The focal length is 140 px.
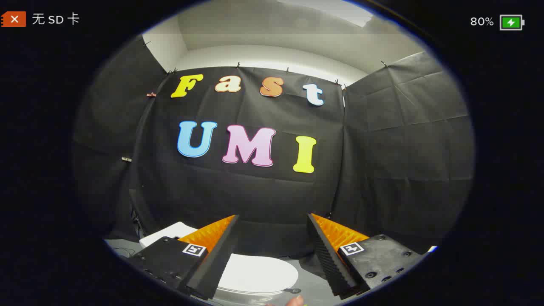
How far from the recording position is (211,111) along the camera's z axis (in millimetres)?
1019

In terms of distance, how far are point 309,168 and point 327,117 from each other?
1.776ft

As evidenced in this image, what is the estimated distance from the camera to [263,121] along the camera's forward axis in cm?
105.8

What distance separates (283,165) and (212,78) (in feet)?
3.954

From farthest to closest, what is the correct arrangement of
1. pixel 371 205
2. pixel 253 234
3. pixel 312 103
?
pixel 312 103 → pixel 253 234 → pixel 371 205

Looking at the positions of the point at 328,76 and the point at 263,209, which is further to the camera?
the point at 328,76

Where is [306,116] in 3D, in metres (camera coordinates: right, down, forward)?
(0.255, -0.380, 1.094)

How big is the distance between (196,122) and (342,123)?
1.272 metres

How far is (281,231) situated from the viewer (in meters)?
0.969

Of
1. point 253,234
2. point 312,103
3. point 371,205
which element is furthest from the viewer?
point 312,103

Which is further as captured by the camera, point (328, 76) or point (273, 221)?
point (328, 76)

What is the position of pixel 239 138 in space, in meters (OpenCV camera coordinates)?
(-0.282, -0.147, 1.018)

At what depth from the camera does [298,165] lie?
3.383ft

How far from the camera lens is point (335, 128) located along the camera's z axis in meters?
1.079

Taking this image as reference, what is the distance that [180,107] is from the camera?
0.976 metres

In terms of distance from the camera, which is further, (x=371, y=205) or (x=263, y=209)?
(x=263, y=209)

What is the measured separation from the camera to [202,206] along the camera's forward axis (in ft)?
3.007

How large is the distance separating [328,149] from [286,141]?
14.07 inches

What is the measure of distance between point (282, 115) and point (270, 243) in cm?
126.1

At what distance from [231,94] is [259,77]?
0.341m

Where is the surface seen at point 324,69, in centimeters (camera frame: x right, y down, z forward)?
(56.0, -113.2, 119.8)

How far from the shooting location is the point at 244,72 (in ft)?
3.635

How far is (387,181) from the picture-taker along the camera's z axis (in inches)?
23.02
